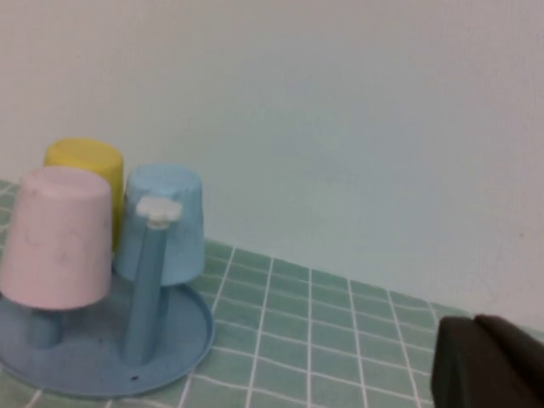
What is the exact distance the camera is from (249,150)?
0.556m

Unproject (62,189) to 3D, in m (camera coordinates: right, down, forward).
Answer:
(-0.128, -0.014, 0.325)

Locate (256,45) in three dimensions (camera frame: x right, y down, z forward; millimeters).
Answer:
(-9, -167, 518)

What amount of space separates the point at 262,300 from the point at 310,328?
5.6 centimetres

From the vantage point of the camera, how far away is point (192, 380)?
0.384 m

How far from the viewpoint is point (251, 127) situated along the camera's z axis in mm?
547

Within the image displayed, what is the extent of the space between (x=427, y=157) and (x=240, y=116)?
7.80 inches

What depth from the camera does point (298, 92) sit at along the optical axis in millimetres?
526

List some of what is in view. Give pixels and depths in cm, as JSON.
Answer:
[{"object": "stand", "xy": [180, 334], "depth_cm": 42.3}]

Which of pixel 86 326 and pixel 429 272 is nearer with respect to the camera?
pixel 86 326

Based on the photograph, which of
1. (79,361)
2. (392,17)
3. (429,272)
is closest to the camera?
(79,361)

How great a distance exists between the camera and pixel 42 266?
0.327m

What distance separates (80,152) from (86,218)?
9.4 centimetres

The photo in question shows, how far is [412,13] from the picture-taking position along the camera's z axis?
0.486 metres

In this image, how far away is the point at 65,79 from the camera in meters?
0.570

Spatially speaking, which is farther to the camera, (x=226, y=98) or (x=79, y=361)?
(x=226, y=98)

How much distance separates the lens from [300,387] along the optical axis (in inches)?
15.94

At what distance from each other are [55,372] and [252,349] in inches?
6.04
